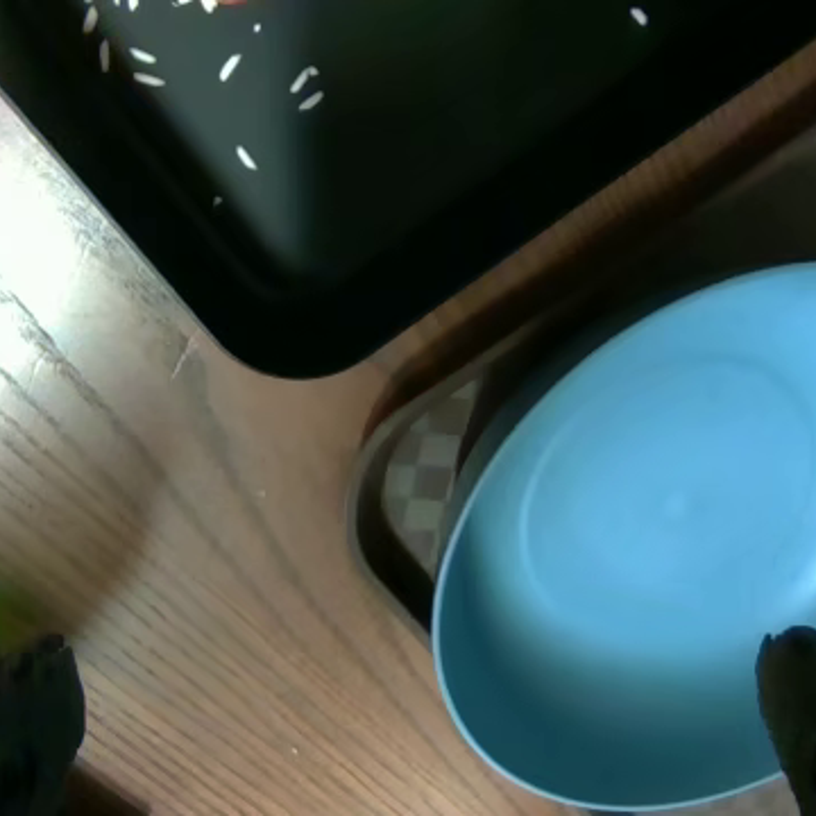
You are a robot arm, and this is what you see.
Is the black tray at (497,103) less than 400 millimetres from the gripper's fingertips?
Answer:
Yes.
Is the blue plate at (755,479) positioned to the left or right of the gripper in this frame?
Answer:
Right.
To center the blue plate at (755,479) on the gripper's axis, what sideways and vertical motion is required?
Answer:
Right: 125 millimetres, down: 70 millimetres.
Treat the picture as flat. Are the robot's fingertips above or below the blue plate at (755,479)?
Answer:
Below.
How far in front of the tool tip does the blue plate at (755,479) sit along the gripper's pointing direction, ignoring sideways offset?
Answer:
161 millimetres.
